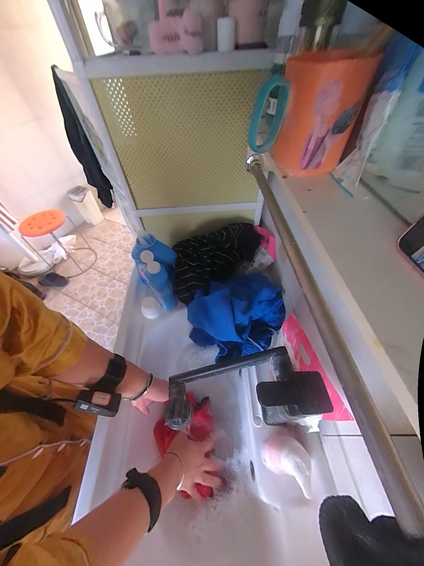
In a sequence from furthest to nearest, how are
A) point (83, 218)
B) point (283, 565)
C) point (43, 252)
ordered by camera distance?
1. point (83, 218)
2. point (43, 252)
3. point (283, 565)

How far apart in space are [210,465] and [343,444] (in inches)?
11.66

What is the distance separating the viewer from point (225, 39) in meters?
0.358

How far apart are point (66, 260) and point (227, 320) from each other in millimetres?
2005

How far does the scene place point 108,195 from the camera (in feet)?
2.738

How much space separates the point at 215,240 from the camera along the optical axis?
0.552 m

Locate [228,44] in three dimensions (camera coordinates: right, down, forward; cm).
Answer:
(3.0, -42.7, 35.7)

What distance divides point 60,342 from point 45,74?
7.731ft

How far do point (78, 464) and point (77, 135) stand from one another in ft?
3.296

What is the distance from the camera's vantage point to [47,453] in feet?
1.233

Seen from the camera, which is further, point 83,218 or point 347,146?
point 83,218

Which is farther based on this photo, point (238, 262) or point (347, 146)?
point (238, 262)

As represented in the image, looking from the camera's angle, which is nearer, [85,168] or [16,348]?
[16,348]

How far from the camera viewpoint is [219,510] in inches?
16.74

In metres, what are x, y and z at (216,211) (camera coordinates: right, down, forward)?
(0.014, -0.217, 0.606)

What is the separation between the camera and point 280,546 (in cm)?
36.1

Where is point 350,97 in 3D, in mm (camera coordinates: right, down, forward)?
(139, -186, 200)

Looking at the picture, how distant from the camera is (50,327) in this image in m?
0.300

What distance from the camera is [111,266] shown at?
1834mm

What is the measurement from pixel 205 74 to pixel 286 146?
0.708 ft

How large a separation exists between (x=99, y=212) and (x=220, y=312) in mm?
2292

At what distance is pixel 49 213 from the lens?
1.601 meters

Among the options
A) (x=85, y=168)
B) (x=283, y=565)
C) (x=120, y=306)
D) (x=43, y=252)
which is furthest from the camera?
(x=43, y=252)
